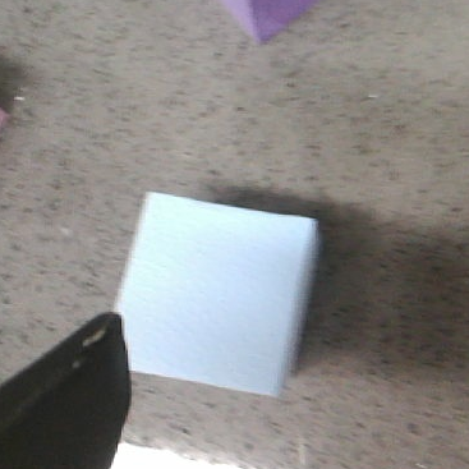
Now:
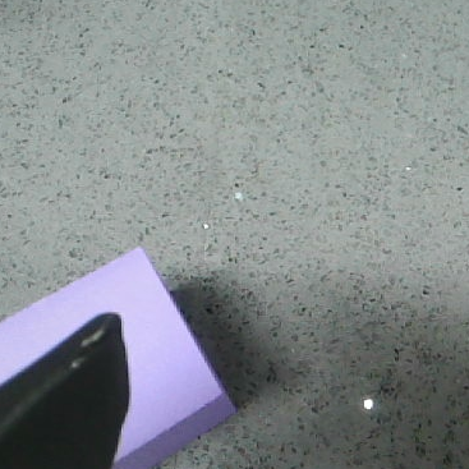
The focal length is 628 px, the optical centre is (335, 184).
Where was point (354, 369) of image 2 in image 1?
out of view
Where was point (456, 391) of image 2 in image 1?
out of view
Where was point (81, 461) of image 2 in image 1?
on the gripper
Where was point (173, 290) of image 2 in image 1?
out of view
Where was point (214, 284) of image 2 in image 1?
out of view
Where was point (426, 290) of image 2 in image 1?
out of view
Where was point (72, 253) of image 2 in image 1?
out of view
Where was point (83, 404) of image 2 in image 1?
on the gripper
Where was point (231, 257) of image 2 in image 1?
out of view
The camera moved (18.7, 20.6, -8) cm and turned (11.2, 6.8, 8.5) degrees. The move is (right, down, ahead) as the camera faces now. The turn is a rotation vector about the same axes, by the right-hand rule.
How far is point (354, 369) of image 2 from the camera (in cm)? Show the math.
Same point in image 1: out of view, so can't triangulate
Depth ~ 26.8 cm
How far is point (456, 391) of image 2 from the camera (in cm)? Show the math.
Same point in image 1: out of view, so can't triangulate
Depth ~ 26.8 cm
